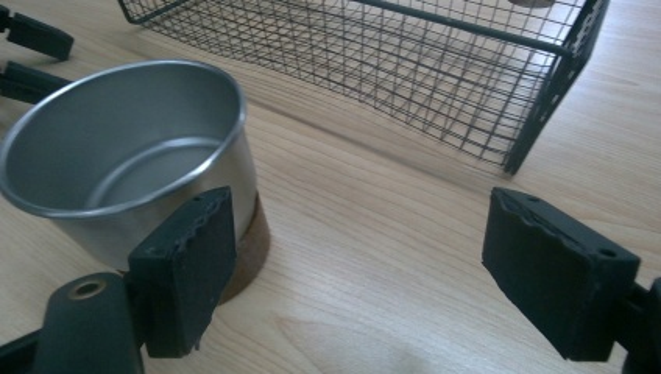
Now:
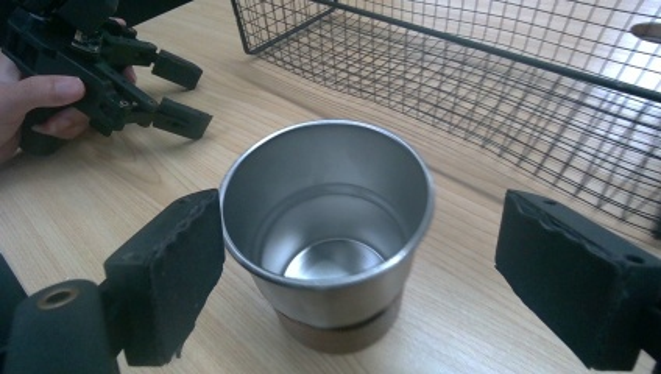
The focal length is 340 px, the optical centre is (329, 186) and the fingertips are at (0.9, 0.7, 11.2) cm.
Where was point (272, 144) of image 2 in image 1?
[90, 88]
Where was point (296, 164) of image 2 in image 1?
[131, 113]
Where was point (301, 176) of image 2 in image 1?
[141, 128]
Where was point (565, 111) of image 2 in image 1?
[443, 67]
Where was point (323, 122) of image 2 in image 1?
[155, 63]
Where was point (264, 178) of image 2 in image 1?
[89, 129]
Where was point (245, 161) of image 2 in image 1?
[54, 105]
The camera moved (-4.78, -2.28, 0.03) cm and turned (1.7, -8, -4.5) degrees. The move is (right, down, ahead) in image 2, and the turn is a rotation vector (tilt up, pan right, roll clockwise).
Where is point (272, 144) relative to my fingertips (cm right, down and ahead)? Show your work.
In image 1: (90, 88)
Lens distortion: small
With the camera's turn undone = (90, 88) rotated by (-1.7, 8, 4.5) degrees = (164, 91)
Shift in x = 164 − 272 = -108 px
Pixels from centre = 164 − 329 = -165 px
Depth = (focal length × move right − pixels from centre × move ahead) ÷ shift = (340 × (-4.78) − (-165) × 0.03) ÷ (-108) = (-1625.2 − (-4.95)) ÷ (-108) = -1620.25 ÷ (-108) = 15.0 cm
Right of the camera = (x − centre x) × depth ÷ focal length = (272 − 329) × 15.0 ÷ 340 = -2.5 cm
Down from the camera = (y − centre y) × depth ÷ focal length = (144 − 186) × 15.0 ÷ 340 = -1.9 cm
From the fingertips = (right, down, depth) − fingertips = (-2.5, -1.9, 15.0) − (0.9, 0.7, 11.2) = (-3.4, -2.6, 3.8) cm
Between the fingers? no
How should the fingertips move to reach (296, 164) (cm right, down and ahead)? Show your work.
In image 1: (131, 113)
Lens distortion: small
With the camera's turn undone = (131, 113) rotated by (-1.7, 8, 4.5) degrees = (196, 115)
Shift in x = 196 − 296 = -100 px
Pixels from centre = 196 − 329 = -133 px
Depth = (focal length × move right − pixels from centre × move ahead) ÷ shift = (340 × (-4.78) − (-133) × 0.03) ÷ (-100) = (-1625.2 − (-3.99)) ÷ (-100) = -1621.21 ÷ (-100) = 16.2 cm
Right of the camera = (x − centre x) × depth ÷ focal length = (296 − 329) × 16.2 ÷ 340 = -1.6 cm
Down from the camera = (y − centre y) × depth ÷ focal length = (164 − 186) × 16.2 ÷ 340 = -1.0 cm
From the fingertips = (right, down, depth) − fingertips = (-1.6, -1.0, 16.2) − (0.9, 0.7, 11.2) = (-2.5, -1.7, 5.0) cm
Between the fingers? no
